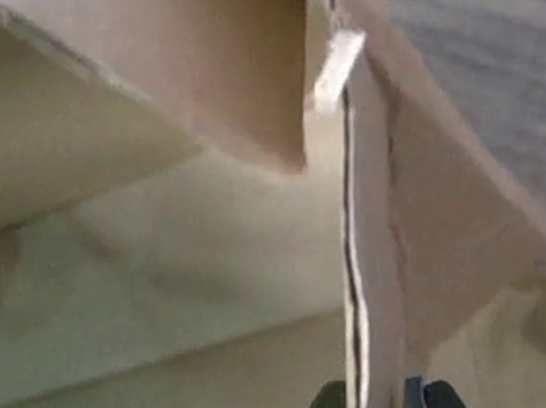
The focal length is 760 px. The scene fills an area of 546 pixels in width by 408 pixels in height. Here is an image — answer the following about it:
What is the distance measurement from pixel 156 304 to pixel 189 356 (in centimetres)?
1.6

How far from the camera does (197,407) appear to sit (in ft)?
0.66

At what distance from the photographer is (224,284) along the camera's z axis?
19.8 centimetres

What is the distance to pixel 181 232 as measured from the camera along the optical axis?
0.653ft

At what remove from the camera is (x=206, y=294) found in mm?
200

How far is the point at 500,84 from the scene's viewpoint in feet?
0.61

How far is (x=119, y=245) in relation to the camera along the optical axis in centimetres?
20.7

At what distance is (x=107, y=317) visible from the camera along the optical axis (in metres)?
0.21

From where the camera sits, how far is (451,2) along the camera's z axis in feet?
0.66

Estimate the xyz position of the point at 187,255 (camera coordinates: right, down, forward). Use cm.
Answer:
(-2.1, 1.3, 20.0)

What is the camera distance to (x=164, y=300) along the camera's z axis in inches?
8.09

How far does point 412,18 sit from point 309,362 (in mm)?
96

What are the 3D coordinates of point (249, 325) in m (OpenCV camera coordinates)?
(-0.005, 0.031, 0.197)

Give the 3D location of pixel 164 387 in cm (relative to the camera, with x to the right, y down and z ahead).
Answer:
(-2.8, 4.8, 20.7)
